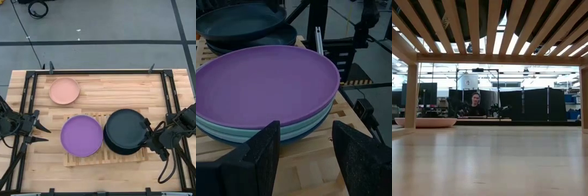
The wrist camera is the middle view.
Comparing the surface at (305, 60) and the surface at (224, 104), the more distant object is the surface at (305, 60).
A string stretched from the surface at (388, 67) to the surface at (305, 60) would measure 2.350 metres.
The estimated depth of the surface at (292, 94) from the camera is 0.255 metres.
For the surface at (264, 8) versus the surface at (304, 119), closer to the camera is the surface at (304, 119).
